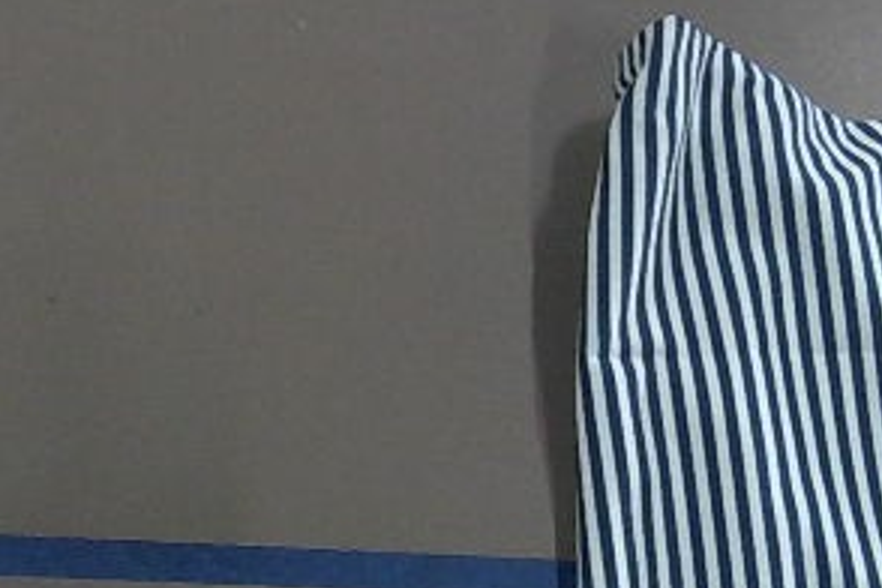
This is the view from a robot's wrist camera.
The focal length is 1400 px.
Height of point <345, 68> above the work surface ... 0.0 cm
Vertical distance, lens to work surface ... 34.2 cm
